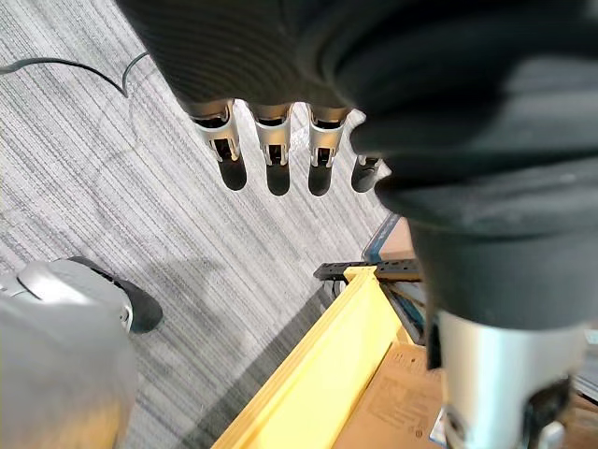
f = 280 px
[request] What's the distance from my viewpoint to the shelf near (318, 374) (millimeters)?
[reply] 501 millimeters
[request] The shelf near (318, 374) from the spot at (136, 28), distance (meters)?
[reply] 0.529 meters
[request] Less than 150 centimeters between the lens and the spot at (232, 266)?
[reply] yes
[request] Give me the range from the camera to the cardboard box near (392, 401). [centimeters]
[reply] 50.1 centimeters
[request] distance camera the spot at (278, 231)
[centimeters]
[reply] 70.8 centimeters
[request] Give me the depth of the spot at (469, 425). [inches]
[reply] 2.4 inches
